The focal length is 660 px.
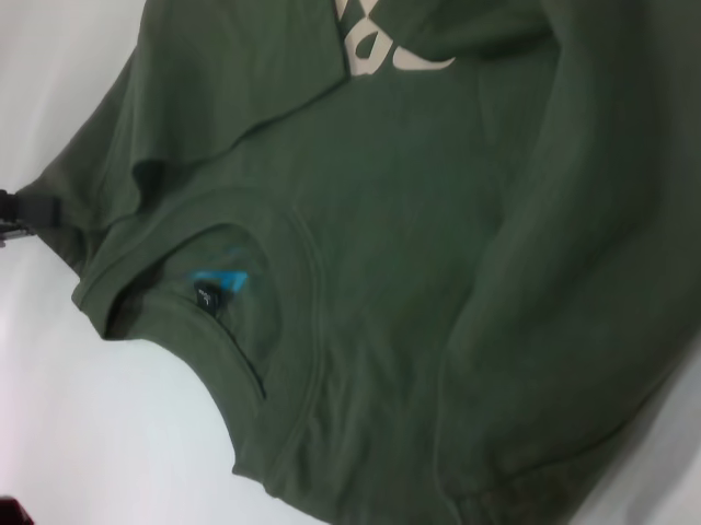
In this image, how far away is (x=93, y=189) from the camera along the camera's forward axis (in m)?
0.418

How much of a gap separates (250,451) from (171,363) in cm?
8.6

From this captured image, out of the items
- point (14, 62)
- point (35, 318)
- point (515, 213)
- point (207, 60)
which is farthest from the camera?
point (14, 62)

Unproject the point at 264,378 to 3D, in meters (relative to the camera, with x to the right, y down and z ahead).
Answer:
(-0.042, 0.051, 0.300)

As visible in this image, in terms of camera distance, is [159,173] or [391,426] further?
[159,173]

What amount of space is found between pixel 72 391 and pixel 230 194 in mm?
175

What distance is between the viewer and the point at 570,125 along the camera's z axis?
0.738ft

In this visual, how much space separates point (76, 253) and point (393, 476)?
0.276 meters

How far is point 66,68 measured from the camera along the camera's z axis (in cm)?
53.7

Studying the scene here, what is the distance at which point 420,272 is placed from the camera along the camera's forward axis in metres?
0.256

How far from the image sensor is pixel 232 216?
0.340m

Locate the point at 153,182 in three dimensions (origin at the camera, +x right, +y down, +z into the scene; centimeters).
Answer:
(-11.7, -4.8, 38.5)

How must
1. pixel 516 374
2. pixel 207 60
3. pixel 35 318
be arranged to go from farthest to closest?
pixel 35 318 → pixel 207 60 → pixel 516 374

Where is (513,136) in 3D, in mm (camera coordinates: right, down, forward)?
(57, -47, 243)

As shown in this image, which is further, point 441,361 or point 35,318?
point 35,318

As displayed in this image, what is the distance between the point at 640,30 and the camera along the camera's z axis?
0.220 meters

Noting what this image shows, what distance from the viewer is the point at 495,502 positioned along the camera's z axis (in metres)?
0.191

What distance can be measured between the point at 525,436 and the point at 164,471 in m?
0.213

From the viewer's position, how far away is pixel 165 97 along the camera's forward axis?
14.63 inches

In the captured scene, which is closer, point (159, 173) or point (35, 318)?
point (159, 173)

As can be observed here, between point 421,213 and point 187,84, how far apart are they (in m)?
0.184

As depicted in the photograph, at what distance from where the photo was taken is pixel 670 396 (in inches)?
7.35

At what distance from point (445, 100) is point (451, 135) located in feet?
0.055
